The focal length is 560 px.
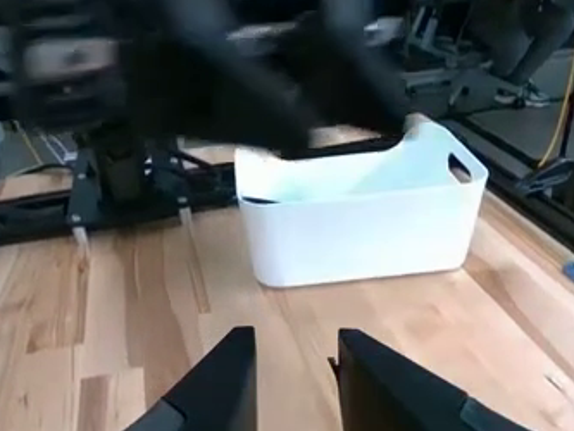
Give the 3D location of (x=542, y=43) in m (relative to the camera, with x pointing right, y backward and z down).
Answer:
(1.279, -2.950, -0.858)

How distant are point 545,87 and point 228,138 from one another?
3.452m

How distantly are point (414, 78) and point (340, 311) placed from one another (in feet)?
10.477

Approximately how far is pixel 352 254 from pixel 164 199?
0.221 meters

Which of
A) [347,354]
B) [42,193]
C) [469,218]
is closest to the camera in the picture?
[347,354]

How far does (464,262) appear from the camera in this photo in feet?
1.566

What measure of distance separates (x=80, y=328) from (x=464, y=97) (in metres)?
3.179

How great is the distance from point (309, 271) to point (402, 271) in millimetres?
77

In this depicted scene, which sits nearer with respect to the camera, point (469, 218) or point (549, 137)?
point (469, 218)

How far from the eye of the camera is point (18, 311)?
0.449 metres

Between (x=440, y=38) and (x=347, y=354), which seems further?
(x=440, y=38)

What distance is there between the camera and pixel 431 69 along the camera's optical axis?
3412 mm

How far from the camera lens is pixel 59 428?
0.338 meters

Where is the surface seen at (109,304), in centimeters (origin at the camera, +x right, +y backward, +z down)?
(-14.8, -45.3, 7.4)

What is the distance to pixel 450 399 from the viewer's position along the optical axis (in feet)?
0.243

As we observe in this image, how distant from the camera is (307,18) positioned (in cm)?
23.7

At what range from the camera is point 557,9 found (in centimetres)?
281.1

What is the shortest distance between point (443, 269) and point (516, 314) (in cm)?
7.1

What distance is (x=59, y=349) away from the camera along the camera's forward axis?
0.405 meters

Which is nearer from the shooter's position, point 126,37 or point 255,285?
point 126,37

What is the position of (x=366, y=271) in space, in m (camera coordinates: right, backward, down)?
(0.064, -0.459, 0.046)

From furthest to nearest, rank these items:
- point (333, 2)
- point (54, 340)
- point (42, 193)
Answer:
point (42, 193) > point (54, 340) > point (333, 2)

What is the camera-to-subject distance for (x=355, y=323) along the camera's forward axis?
1.366ft
